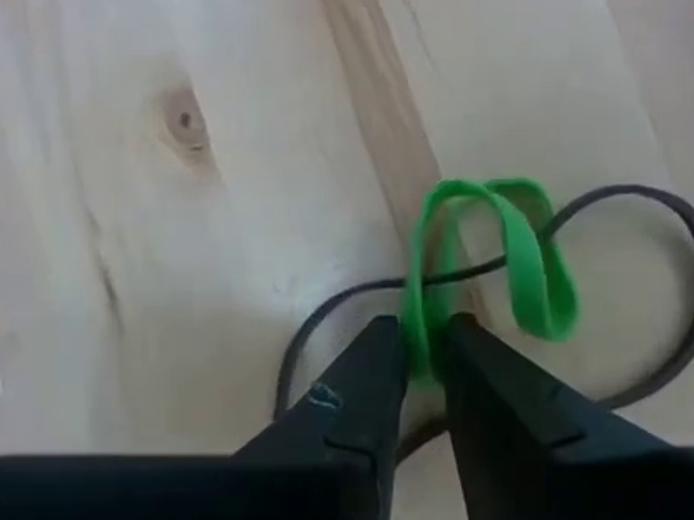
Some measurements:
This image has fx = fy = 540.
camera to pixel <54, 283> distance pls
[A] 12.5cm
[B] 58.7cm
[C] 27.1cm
[A]
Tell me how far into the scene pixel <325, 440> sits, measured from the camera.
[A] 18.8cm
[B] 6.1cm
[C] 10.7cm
[B]
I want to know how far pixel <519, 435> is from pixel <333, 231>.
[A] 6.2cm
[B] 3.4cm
[A]
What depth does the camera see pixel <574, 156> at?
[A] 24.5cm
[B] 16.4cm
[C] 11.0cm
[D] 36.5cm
[C]
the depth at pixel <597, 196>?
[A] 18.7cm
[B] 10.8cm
[B]
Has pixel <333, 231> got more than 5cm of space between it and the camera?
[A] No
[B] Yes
[B]
